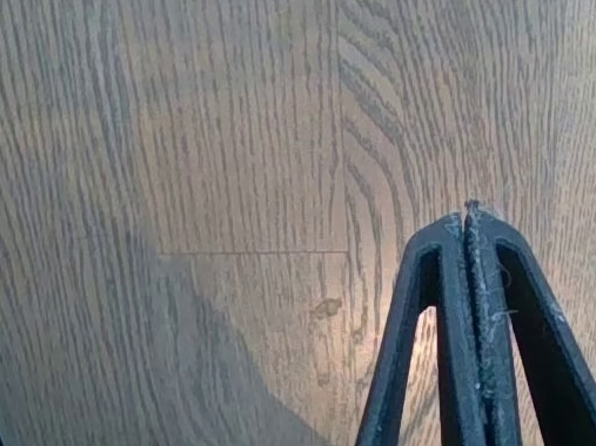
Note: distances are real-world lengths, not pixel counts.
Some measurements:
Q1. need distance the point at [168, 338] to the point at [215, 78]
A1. approximately 7.0 inches

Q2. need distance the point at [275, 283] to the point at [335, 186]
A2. approximately 3.0 inches

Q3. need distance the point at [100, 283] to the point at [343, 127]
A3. approximately 7.5 inches

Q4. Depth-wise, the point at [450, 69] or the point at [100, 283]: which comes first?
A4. the point at [450, 69]

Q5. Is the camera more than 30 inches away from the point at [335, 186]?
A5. no

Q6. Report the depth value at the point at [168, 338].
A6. approximately 20.3 inches

